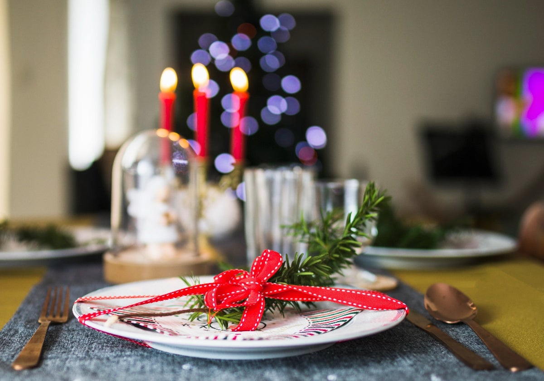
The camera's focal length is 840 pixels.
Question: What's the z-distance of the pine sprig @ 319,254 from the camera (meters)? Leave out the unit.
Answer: 0.746

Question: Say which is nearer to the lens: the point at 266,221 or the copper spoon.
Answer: copper spoon

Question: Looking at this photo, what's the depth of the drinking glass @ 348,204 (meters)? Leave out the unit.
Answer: 0.852

